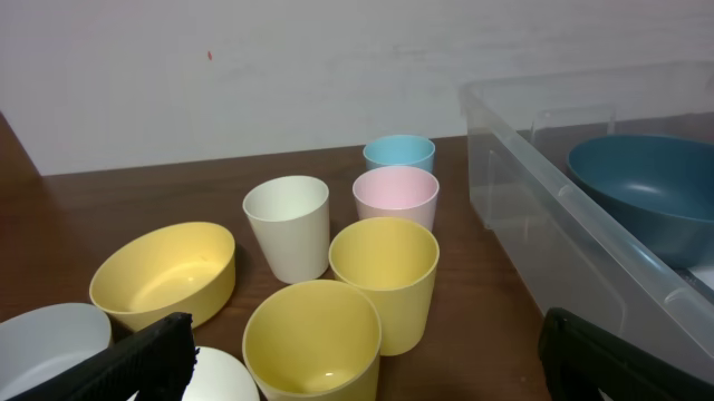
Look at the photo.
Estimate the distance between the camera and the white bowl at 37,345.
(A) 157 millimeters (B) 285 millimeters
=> B
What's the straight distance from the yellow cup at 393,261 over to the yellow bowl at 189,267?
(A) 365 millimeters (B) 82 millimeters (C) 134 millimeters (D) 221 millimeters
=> D
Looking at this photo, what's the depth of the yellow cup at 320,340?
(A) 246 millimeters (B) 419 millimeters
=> A
